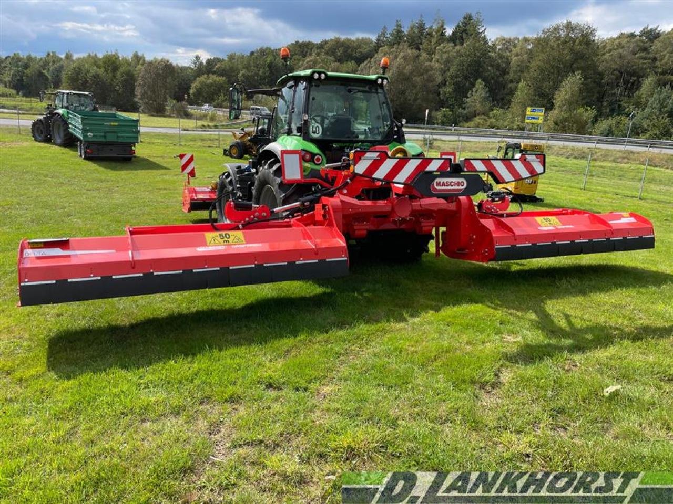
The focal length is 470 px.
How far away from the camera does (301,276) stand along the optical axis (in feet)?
13.9

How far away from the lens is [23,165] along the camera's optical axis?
553 inches

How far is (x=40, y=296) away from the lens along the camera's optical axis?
3461 mm

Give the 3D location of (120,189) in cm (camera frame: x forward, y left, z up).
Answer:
(1161, 534, 155)

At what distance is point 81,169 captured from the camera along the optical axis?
1438 cm

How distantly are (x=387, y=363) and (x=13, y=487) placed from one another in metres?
2.40

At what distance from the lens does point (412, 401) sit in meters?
3.14

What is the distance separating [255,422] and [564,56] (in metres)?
69.2

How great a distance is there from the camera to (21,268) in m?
3.45

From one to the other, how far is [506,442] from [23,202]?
9.86 meters

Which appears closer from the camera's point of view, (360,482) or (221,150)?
(360,482)

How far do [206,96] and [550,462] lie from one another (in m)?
73.6

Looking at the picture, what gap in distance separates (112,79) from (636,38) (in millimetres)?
76816

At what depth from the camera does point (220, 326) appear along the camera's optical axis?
421 centimetres

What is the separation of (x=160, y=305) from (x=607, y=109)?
66.3m

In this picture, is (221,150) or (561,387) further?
(221,150)

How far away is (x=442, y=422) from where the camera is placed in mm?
2961

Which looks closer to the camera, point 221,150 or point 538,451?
point 538,451

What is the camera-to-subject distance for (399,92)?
5716cm

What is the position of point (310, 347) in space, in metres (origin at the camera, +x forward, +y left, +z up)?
(3.86, 0.21, -0.79)

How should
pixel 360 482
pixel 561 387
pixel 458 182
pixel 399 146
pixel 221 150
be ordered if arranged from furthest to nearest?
pixel 221 150, pixel 399 146, pixel 458 182, pixel 561 387, pixel 360 482

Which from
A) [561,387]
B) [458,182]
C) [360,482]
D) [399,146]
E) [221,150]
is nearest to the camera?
[360,482]

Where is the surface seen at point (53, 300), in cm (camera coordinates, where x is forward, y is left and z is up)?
(349, 210, -36)
